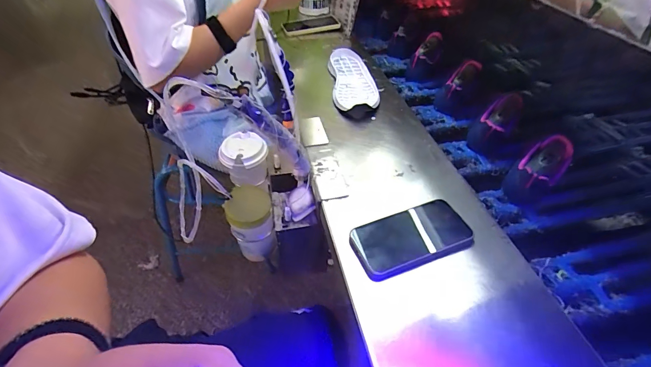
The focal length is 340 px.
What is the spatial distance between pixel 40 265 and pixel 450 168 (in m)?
0.54

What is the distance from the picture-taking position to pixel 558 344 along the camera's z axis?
0.45 meters

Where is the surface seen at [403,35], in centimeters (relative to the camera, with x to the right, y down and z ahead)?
(21.7, -41.0, 93.8)

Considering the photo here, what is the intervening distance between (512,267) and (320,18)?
1.04 m

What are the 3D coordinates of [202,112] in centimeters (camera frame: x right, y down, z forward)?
(-28.8, -16.6, 79.4)

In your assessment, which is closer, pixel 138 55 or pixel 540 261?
pixel 540 261

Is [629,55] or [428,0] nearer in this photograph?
[629,55]

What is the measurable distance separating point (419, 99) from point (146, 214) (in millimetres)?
1328

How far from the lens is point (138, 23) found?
0.56 m

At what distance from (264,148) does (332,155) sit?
0.440ft

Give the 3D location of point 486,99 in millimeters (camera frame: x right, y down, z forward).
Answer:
(393, -205, 827)

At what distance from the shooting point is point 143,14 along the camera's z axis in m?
0.54

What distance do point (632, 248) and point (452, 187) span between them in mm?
295

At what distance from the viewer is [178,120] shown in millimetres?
795

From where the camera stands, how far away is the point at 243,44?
2.741 feet

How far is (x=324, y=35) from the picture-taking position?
3.522 feet

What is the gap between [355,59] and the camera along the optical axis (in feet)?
2.85

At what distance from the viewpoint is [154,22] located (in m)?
0.54

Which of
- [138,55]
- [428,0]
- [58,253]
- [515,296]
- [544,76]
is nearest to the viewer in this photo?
[58,253]

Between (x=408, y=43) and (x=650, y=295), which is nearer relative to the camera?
(x=650, y=295)

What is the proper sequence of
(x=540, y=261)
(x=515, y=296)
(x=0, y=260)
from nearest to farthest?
(x=0, y=260) < (x=515, y=296) < (x=540, y=261)

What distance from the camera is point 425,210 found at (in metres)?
0.50

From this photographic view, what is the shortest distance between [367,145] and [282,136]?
0.19 m
